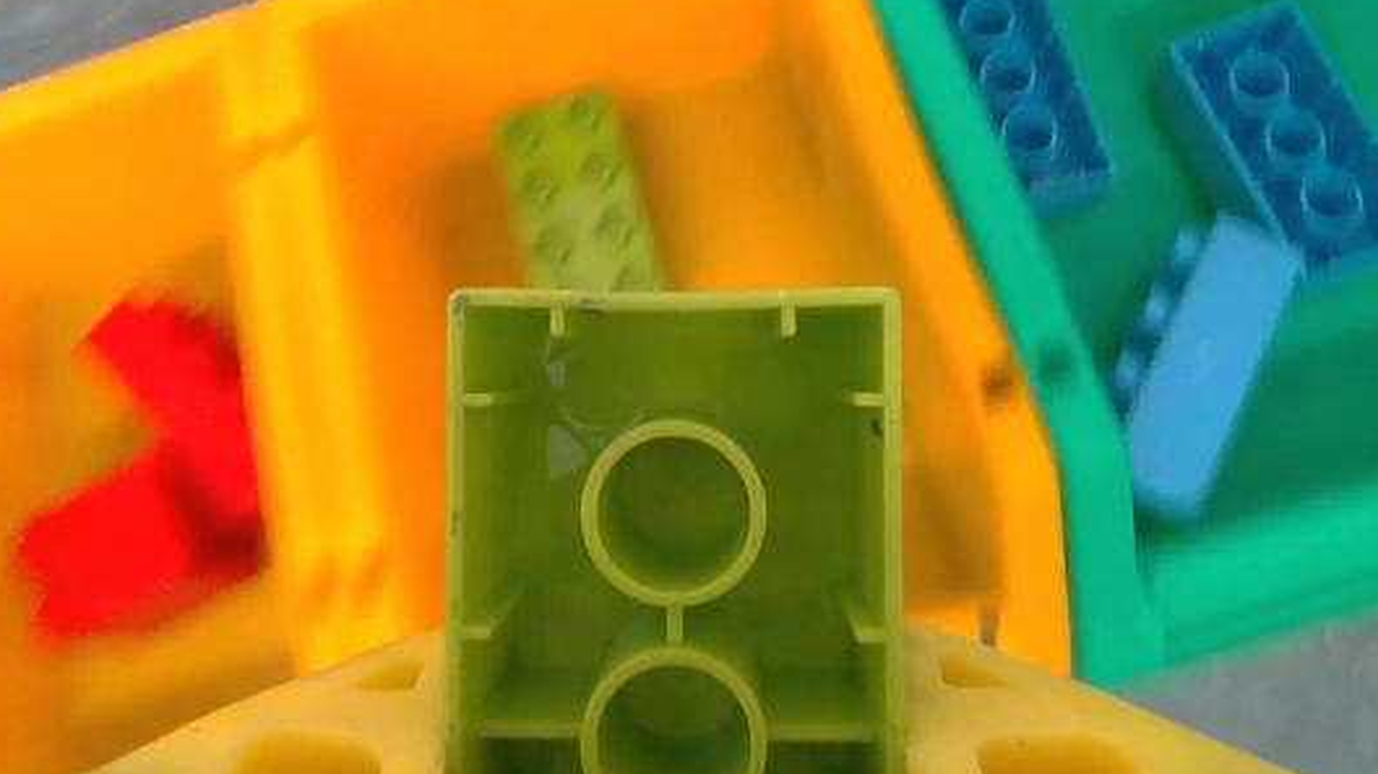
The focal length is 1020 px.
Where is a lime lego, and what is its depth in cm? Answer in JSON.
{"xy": [576, 186], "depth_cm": 25.2}
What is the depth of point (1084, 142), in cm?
23.4
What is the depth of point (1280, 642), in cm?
22.4
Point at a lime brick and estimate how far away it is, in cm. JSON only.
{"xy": [675, 538], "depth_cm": 7.7}
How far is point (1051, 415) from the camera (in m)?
0.17
